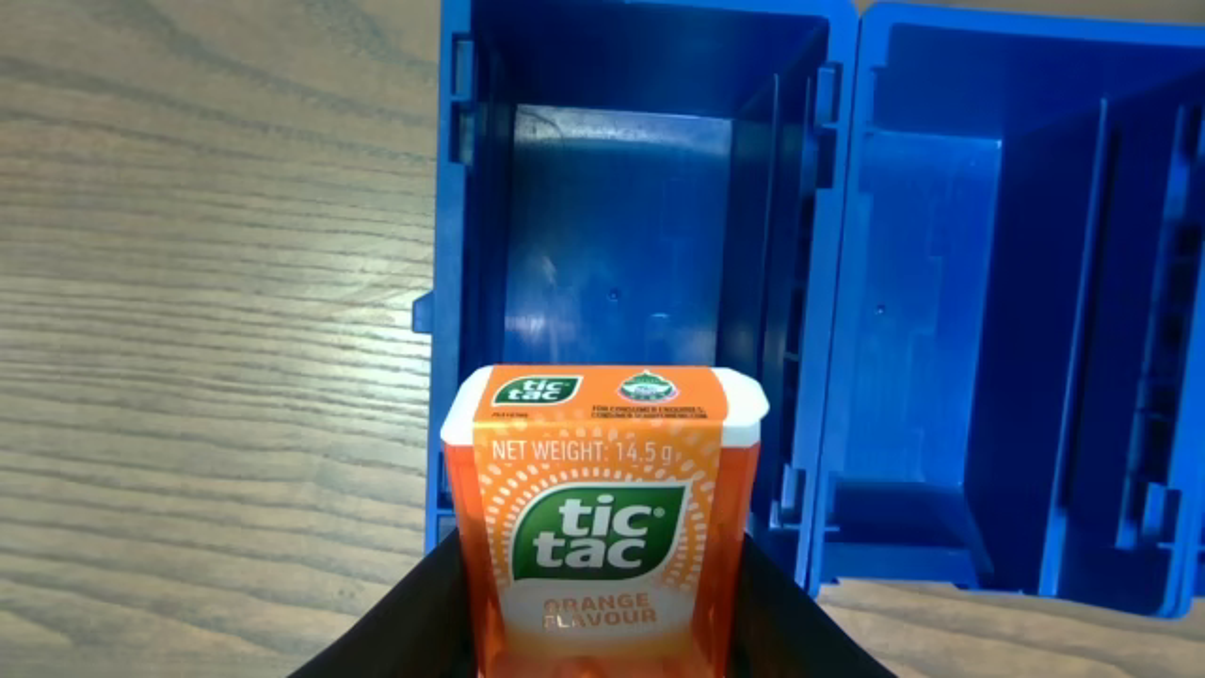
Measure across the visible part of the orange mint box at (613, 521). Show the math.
Real size: about 3.4 cm
Opposite edges: (458, 521), (744, 521)
Apparent size = 744 - 458 = 286 px
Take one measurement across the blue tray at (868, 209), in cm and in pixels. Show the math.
Real size: about 19.4 cm
Opposite edges: (436, 270), (1189, 321)
Apparent size = sqrt((1189 - 436)^2 + (321 - 270)^2) = 755 px
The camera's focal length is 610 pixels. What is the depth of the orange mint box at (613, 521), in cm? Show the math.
Distance = focal length * real size / apparent size = 610 * 3.4 / 286 = 7.3 cm
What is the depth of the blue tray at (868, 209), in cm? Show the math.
Distance = focal length * real size / apparent size = 610 * 19.4 / 755 = 15.7 cm
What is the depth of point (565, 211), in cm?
22.6
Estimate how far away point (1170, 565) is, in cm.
16.0
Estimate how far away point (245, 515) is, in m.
0.23
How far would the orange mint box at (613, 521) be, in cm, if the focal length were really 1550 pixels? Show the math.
Distance = focal length * real size / apparent size = 1550 * 3.4 / 286 = 18.4 cm
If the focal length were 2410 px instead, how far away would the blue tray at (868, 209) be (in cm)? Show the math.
Distance = focal length * real size / apparent size = 2410 * 19.4 / 755 = 61.9 cm
